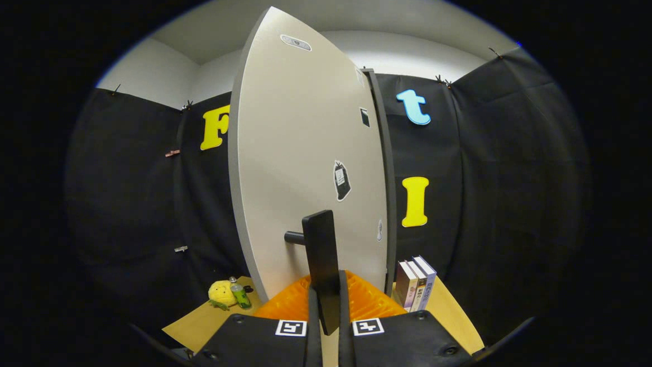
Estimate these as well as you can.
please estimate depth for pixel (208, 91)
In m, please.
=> Around 0.886 m
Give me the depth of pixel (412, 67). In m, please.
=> Around 0.870 m
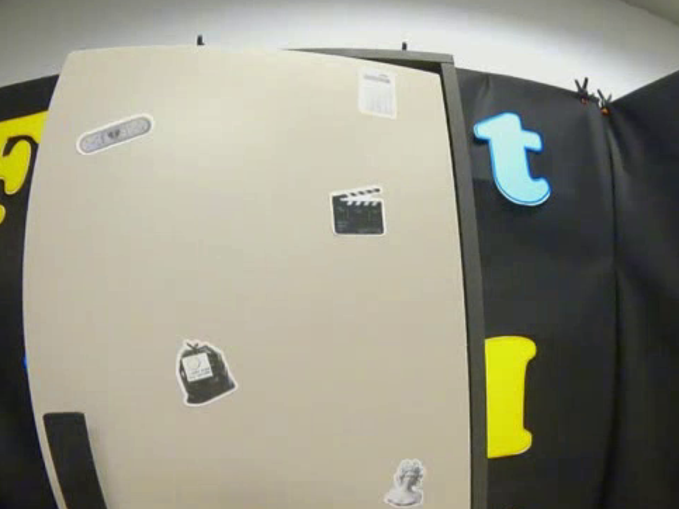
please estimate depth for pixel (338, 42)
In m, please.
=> Around 0.992 m
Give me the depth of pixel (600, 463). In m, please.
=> Around 0.880 m
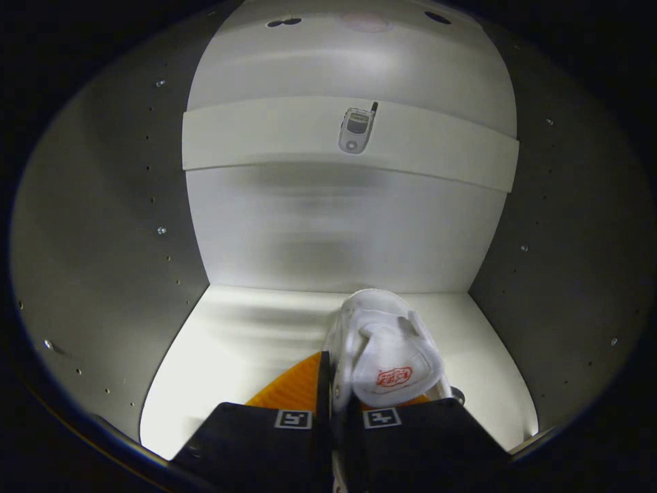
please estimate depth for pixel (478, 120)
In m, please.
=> Around 0.150 m
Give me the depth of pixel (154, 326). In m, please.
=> Around 0.146 m
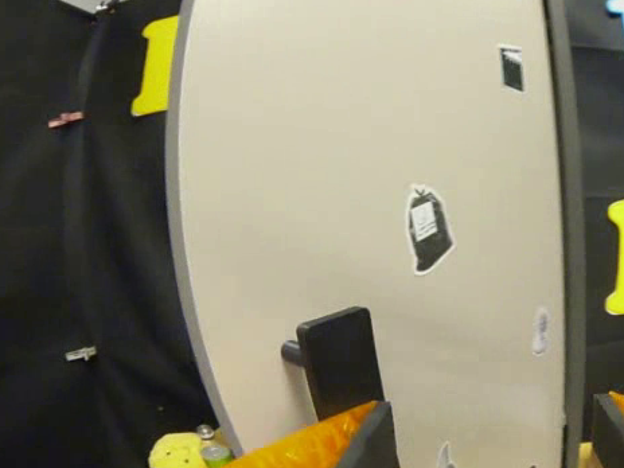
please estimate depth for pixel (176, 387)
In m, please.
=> Around 0.988 m
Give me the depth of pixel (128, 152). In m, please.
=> Around 0.934 m
